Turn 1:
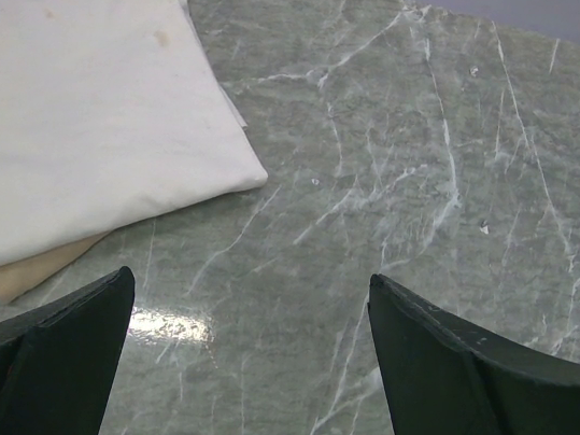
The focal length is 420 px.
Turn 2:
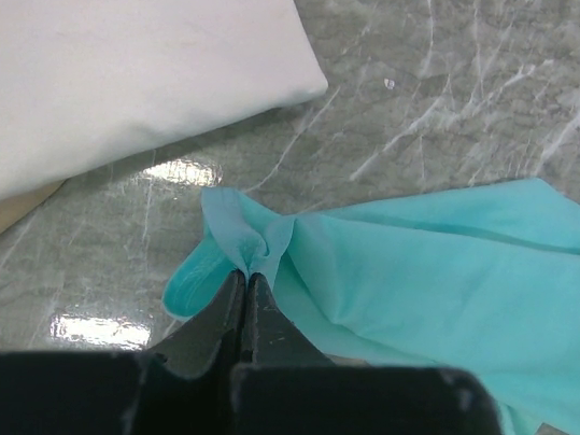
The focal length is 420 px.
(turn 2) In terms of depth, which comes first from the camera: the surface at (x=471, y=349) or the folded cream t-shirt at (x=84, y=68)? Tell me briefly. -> That's the folded cream t-shirt at (x=84, y=68).
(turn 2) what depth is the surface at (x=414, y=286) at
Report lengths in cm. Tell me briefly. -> 24.1 centimetres or so.
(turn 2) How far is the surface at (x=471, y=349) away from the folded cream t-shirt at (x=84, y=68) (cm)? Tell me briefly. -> ~25.4 centimetres
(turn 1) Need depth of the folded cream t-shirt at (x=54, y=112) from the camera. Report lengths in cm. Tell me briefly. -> Looks like 31.2 centimetres.
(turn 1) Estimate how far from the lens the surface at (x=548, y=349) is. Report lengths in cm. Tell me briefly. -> Looks like 39.3 centimetres.
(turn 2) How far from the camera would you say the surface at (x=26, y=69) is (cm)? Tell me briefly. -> Approximately 18.0 centimetres.
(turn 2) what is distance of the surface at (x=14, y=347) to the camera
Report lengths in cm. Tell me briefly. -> Around 22.7 centimetres.
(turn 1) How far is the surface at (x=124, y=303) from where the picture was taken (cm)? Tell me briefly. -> Approximately 13.6 centimetres.
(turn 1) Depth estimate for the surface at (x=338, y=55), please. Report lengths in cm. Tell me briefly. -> Somewhere near 46.6 centimetres.
